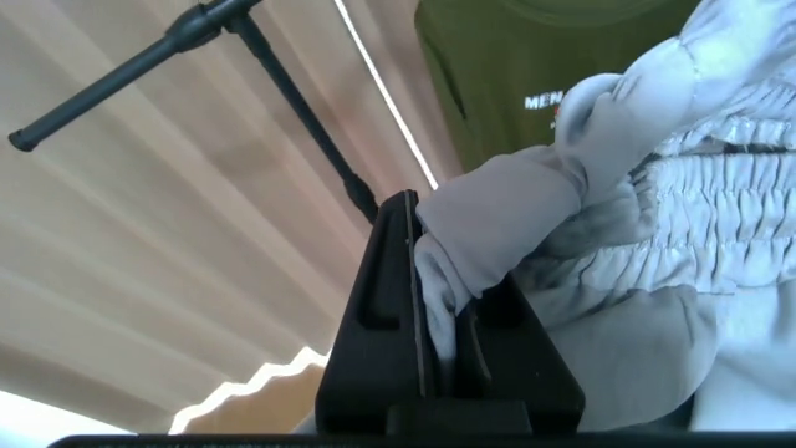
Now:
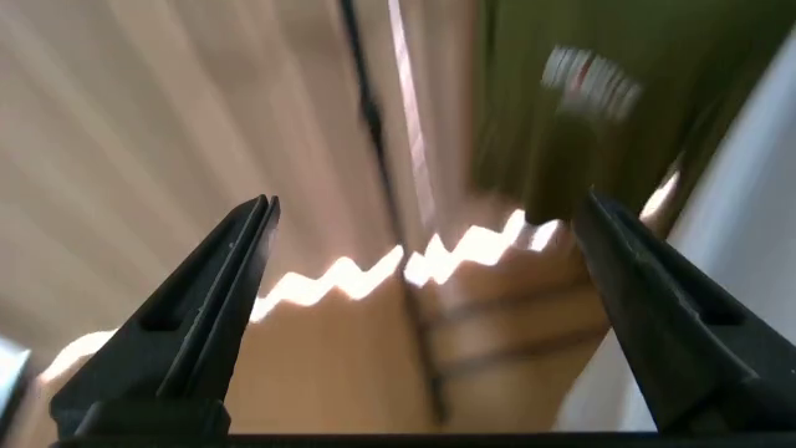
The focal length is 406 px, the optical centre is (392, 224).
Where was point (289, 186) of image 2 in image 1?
[321, 249]
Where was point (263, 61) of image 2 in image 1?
[267, 152]
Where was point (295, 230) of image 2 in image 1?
[339, 285]
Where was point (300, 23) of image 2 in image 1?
[289, 112]
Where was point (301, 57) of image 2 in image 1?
[299, 140]
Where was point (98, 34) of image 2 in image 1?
[131, 167]
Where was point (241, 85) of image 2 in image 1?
[255, 176]
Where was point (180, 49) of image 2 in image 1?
[196, 161]
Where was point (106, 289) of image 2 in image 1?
[192, 366]
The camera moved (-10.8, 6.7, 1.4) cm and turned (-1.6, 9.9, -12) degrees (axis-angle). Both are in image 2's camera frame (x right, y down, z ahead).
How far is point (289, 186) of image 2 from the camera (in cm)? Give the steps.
In image 1: (321, 249)
Lens distortion: small
With the camera's turn undone = (321, 249) rotated by (1.6, -9.9, 12) degrees = (244, 215)
Shift in x = 244 - 289 = -45 px
Pixels from centre = 244 - 392 = -148 px
Depth = (focal length * move right - pixels from centre * move ahead) / shift = (406 * (-10.8) - (-148) * 1.4) / (-45) = (-4384.8 - (-207.2)) / (-45) = -4177.6 / (-45) = 92.8 cm
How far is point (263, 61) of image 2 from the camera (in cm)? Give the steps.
In image 1: (267, 152)
Lens distortion: small
With the camera's turn undone = (267, 152) rotated by (1.6, -9.9, 12) degrees = (205, 101)
Shift in x = 205 - 263 = -58 px
Pixels from centre = 205 - 392 = -187 px
Depth = (focal length * move right - pixels from centre * move ahead) / shift = (406 * (-10.8) - (-187) * 1.4) / (-58) = (-4384.8 - (-261.8)) / (-58) = -4123 / (-58) = 71.1 cm
